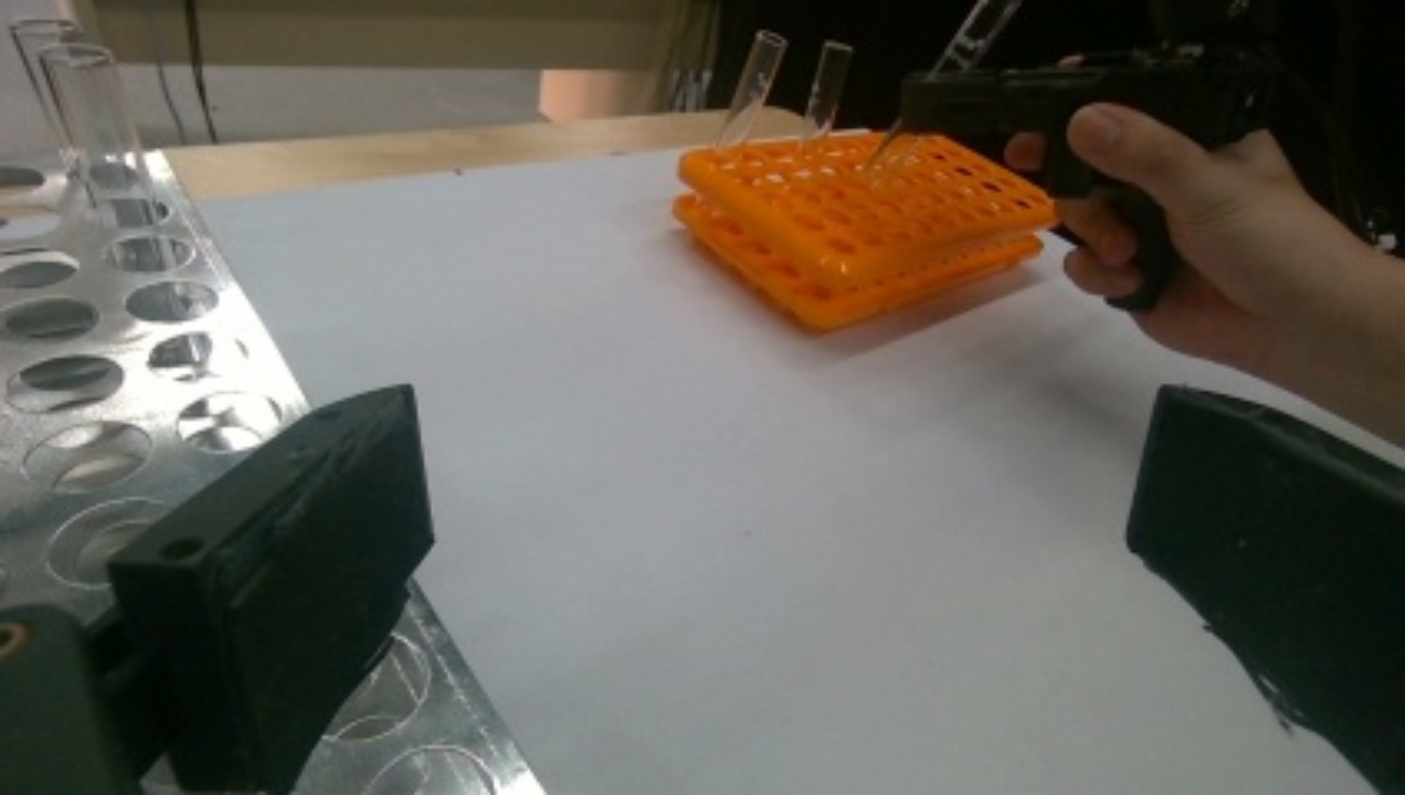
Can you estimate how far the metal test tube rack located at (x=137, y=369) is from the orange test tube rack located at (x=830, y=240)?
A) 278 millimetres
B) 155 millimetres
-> A) 278 millimetres
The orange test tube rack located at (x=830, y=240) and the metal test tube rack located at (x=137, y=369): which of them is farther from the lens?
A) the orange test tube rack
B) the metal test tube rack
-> A) the orange test tube rack
